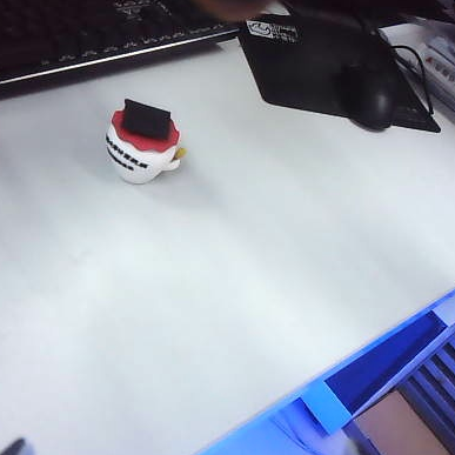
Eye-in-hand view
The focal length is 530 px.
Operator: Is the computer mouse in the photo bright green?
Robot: No, the computer mouse is black.
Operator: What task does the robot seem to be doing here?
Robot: It seems to be getting ready to pick up the small cup-shaped object from the white desk.
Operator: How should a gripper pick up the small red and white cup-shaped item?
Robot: Grip its sides gently and lift straight up.
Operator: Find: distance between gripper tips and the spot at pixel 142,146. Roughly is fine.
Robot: 31 centimetres
